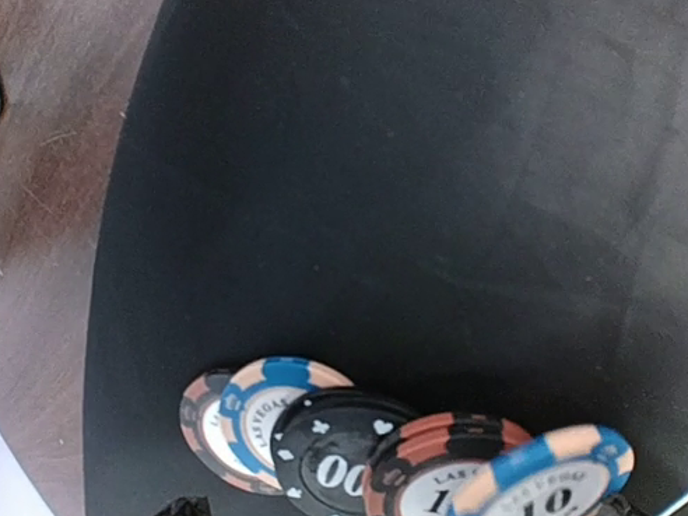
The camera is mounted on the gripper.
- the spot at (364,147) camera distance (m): 0.08
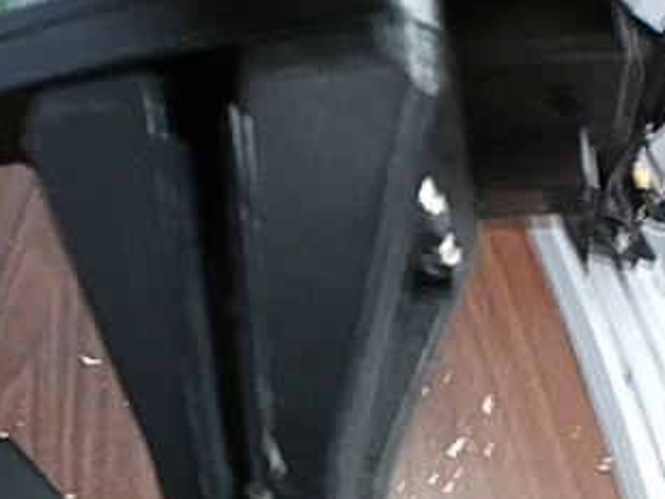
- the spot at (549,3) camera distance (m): 0.09
